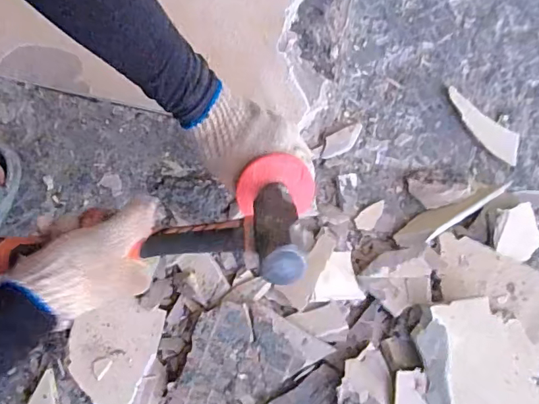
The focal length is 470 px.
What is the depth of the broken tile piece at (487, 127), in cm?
60.9
